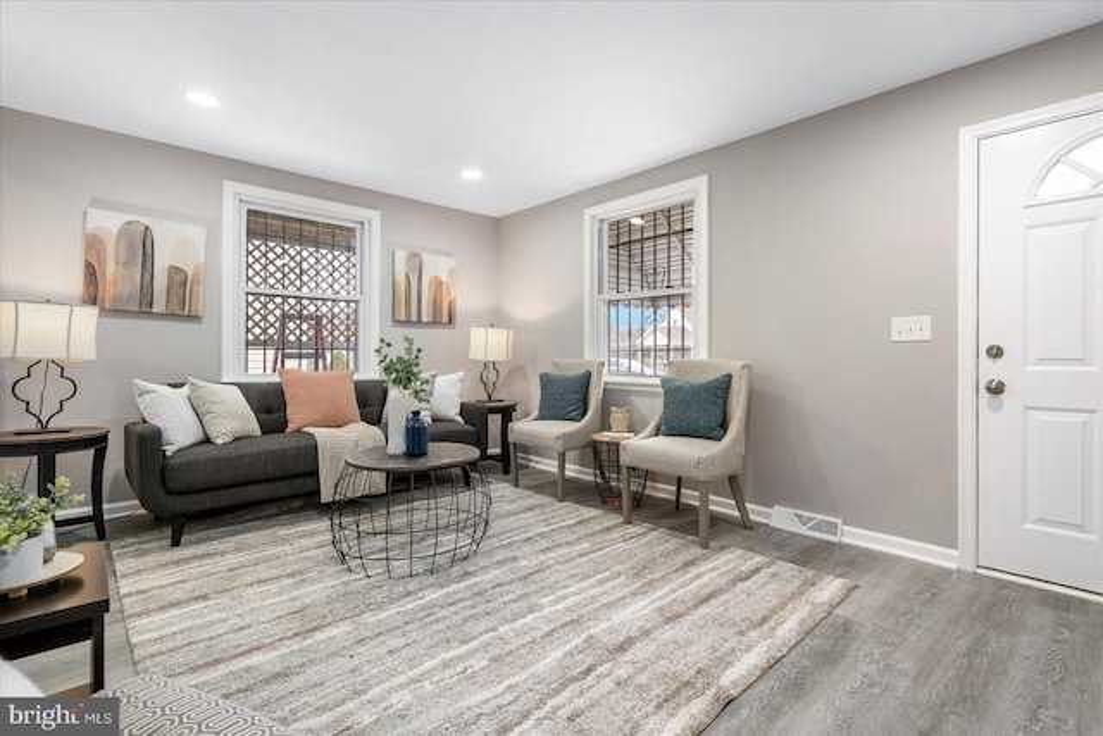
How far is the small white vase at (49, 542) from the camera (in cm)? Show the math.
Edges: (48, 521), (50, 561)
Physical size ~ 10.5 cm
Size in the image = sqrt((50 - 48)**2 + (561 - 521)**2) = 40 px
Focal length ~ 520 px
Distance from the camera = focal length * physical size / size in the image = 520 * 10.5 / 40 = 136.5 cm
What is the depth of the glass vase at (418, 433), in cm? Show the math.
Edges: (416, 409), (416, 457)
Physical size ~ 25.3 cm
Size in the image = 457 - 409 = 48 px
Distance from the camera = focal length * physical size / size in the image = 520 * 25.3 / 48 = 274.1 cm
